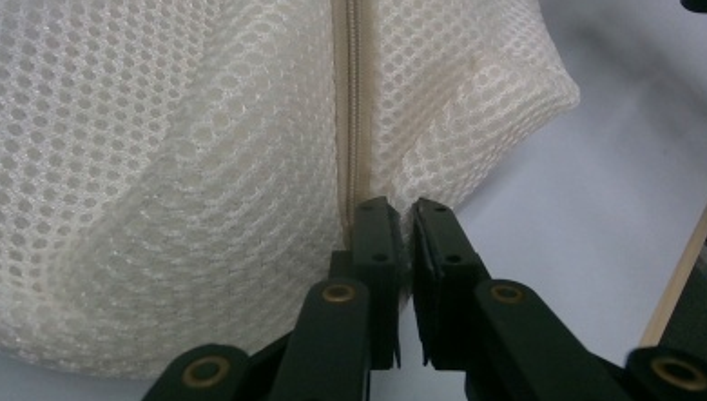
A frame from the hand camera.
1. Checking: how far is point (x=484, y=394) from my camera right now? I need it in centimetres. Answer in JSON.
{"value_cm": 7.1}
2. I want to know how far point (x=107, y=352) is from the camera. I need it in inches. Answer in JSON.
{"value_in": 3.7}
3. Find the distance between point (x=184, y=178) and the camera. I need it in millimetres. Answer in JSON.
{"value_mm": 93}
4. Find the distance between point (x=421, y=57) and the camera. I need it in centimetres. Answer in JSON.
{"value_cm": 14.2}
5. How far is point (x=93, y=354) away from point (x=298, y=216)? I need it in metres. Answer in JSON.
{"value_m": 0.061}
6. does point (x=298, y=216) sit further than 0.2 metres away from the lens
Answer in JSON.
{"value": false}
